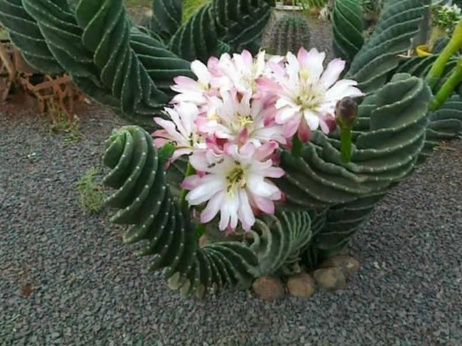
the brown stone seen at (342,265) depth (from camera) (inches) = 86
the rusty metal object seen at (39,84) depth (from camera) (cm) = 305
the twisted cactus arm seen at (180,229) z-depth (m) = 1.82
